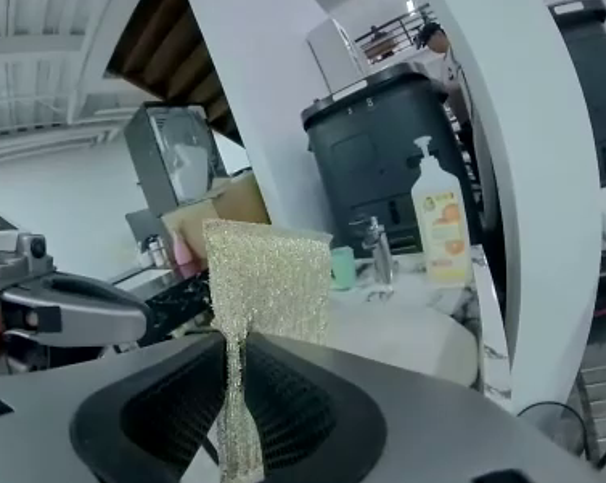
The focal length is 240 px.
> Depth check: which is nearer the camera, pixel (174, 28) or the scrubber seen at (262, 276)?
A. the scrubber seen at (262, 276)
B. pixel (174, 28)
A
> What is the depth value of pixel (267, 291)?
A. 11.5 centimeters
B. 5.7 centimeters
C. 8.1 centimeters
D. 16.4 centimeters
A
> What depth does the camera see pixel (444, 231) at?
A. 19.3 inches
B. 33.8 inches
A
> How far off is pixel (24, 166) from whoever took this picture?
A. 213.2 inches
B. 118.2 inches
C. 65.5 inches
C
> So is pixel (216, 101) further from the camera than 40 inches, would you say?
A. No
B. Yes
B
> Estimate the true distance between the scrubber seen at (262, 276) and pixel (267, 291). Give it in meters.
0.007 meters.
